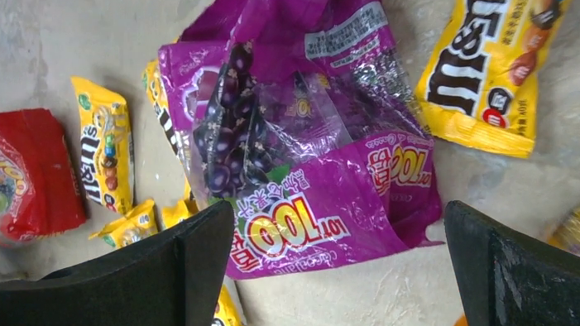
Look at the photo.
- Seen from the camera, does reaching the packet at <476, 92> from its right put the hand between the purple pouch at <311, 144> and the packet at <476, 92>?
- no
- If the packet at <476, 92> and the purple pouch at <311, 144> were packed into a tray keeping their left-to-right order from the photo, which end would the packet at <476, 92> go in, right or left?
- right
